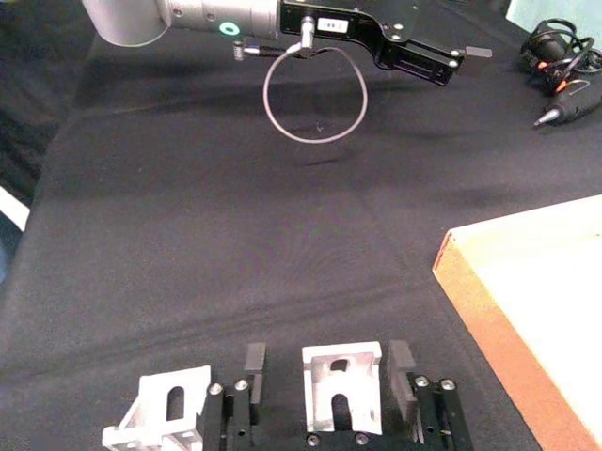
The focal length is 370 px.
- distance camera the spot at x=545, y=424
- The depth is 16.9 cm.
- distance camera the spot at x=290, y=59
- The depth is 44.0 cm.
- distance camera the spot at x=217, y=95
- The depth is 38.6 cm.
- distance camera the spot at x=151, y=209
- The depth is 27.8 cm.
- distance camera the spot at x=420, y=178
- The depth is 30.4 cm.
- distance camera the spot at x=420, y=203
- The depth is 28.6 cm.
